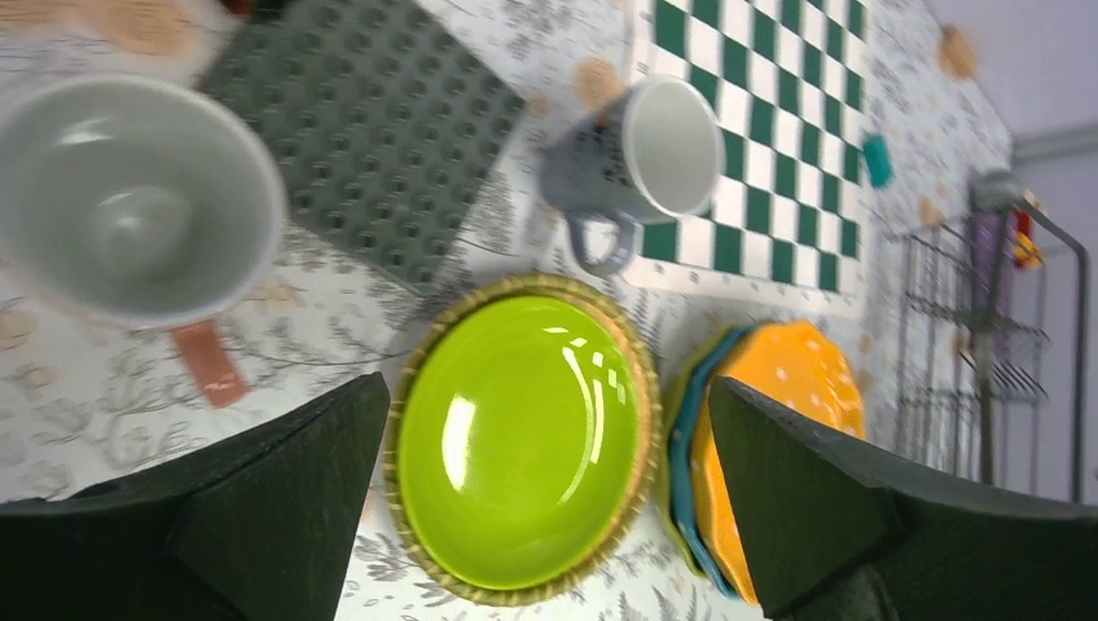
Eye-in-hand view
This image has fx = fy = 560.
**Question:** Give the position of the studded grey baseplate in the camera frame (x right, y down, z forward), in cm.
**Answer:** [-8.2, -9.8, 26.3]

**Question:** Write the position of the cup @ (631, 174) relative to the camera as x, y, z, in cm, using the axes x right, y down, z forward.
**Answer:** [3.6, -6.5, 25.4]

